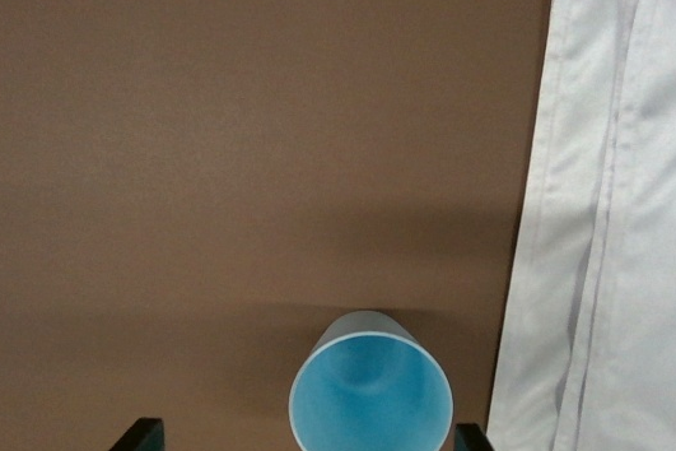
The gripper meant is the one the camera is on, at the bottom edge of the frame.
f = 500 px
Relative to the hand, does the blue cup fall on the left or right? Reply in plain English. I'd say right.
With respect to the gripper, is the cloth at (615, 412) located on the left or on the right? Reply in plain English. Easy: right.
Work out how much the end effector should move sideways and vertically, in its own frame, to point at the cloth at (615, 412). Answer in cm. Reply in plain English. It's 18.5 centimetres right and 4.8 centimetres down in the gripper's frame.
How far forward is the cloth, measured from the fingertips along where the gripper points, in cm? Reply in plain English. 14.5 centimetres more.
